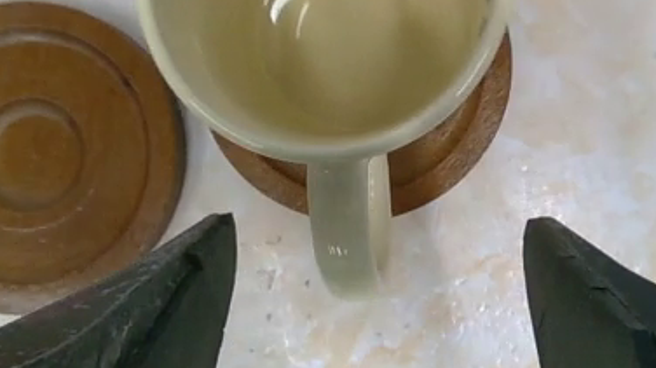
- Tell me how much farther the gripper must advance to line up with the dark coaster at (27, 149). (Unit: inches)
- Approx. 2.8 inches.
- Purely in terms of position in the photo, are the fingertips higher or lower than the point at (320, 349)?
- Higher.
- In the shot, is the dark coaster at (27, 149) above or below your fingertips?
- Above.
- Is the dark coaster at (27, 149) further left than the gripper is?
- yes
